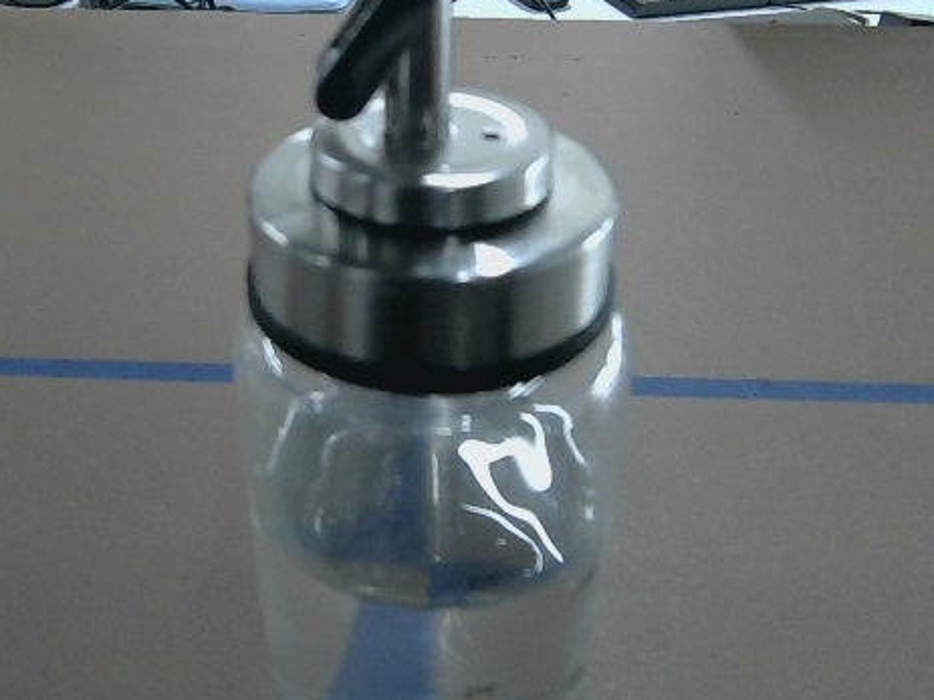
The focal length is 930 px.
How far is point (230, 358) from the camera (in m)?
0.352
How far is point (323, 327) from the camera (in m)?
0.115
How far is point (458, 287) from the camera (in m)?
0.108
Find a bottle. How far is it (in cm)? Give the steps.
Pixel: (432, 364)
Edge pixels: (251, 263), (608, 263)
Apparent size = 608 - 251 = 357 px
Physical size ≈ 4.6 cm
Depth = focal length × physical size / apparent size = 930 × 4.6 / 357 = 12.0 cm
